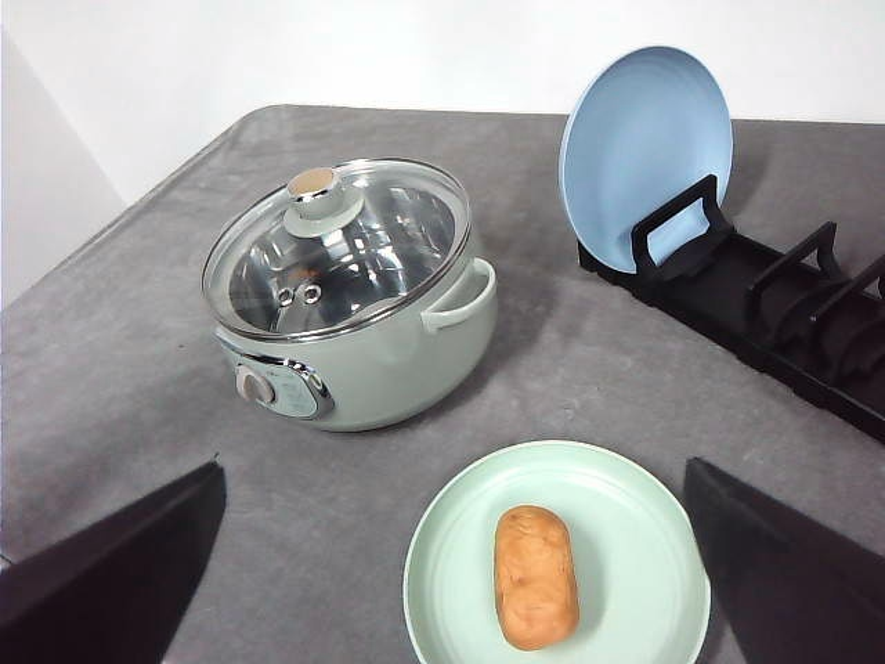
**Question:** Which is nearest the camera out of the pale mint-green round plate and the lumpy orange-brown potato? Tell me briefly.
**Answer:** The lumpy orange-brown potato, by the look of it.

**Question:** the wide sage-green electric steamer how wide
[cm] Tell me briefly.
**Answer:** Roughly 22.0 cm.

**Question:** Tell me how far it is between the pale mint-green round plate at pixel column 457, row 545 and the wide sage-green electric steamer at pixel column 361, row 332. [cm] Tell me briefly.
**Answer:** Somewhere around 17.1 cm.

